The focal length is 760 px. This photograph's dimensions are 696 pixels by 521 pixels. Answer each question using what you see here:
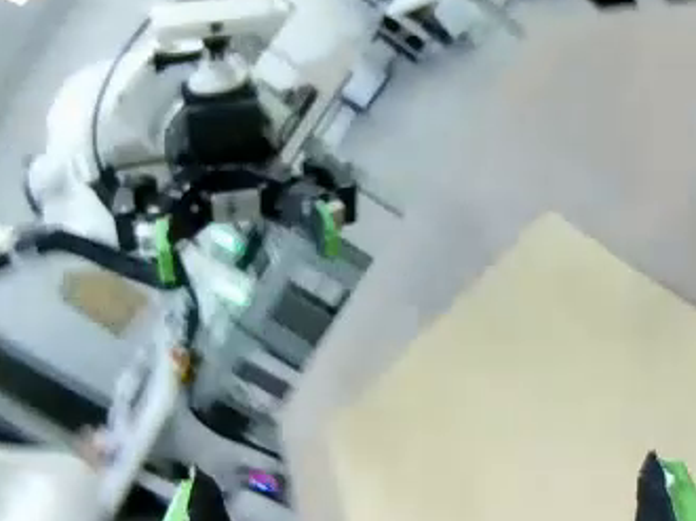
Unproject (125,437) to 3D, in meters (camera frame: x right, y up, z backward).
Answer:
(-0.725, -0.568, -2.368)

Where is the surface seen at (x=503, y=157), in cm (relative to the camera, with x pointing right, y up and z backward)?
(15.4, 10.3, -74.8)

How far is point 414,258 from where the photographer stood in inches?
32.18

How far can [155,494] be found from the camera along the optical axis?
2.146 m

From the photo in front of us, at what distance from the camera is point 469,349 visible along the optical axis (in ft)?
1.335

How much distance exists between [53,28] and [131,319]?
332.6 centimetres

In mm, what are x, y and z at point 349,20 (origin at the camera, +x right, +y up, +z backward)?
(-12, 1913, -5913)

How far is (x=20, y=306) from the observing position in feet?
17.745

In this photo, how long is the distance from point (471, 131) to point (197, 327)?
1.658m

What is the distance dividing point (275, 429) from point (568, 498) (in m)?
2.057

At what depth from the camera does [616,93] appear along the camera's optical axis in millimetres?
604

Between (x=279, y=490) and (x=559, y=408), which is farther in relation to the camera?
(x=279, y=490)

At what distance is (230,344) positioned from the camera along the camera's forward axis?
215.4cm

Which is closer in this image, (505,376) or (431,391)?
(505,376)

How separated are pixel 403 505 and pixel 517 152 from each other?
446 mm

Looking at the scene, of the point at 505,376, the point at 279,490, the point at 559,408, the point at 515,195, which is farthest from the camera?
the point at 279,490

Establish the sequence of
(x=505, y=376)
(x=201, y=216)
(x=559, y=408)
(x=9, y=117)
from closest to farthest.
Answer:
(x=559, y=408)
(x=505, y=376)
(x=201, y=216)
(x=9, y=117)

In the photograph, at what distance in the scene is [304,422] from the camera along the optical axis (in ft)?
2.803

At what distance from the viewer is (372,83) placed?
5.579 m

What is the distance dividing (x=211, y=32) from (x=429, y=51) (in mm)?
4591

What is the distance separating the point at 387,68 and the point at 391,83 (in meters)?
0.279

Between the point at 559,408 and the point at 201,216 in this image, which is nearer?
the point at 559,408

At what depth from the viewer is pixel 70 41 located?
5.402 meters
